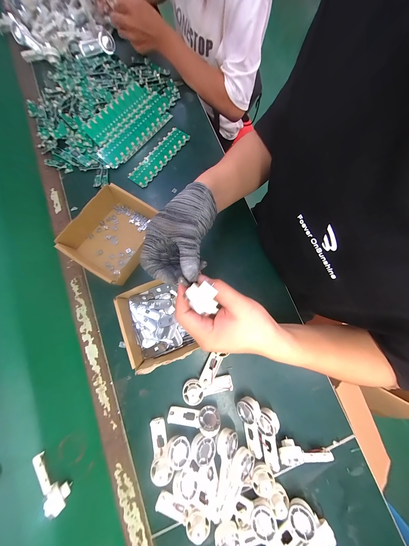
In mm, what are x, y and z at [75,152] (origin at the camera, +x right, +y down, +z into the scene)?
(-296, -277, 413)

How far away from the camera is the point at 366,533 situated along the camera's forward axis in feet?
0.998

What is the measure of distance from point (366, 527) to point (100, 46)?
3.783 ft

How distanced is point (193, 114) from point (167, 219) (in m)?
0.437

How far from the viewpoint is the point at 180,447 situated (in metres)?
0.308

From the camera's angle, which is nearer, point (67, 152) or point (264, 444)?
point (264, 444)

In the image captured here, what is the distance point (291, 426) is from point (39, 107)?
88.7cm

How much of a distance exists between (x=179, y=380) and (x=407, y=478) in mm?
1623

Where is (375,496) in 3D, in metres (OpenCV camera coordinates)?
(0.300, 0.393, 0.315)

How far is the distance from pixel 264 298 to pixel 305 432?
0.257 metres

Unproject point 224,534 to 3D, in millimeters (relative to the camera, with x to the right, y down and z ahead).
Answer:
(32, 410, 282)

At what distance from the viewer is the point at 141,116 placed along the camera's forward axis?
1.444 feet

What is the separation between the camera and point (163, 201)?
42.2 centimetres

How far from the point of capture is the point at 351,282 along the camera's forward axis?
0.761ft

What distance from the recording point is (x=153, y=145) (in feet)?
1.460

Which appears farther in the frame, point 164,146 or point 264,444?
point 164,146

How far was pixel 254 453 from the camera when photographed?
31.6 centimetres

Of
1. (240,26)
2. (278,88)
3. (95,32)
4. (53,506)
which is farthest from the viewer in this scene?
(278,88)

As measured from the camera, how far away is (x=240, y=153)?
0.320m

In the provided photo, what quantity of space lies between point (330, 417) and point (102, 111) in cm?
80.9

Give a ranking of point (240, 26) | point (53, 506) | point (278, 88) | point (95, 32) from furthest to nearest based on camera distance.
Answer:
point (278, 88), point (95, 32), point (240, 26), point (53, 506)

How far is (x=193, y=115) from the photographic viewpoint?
48.4 centimetres
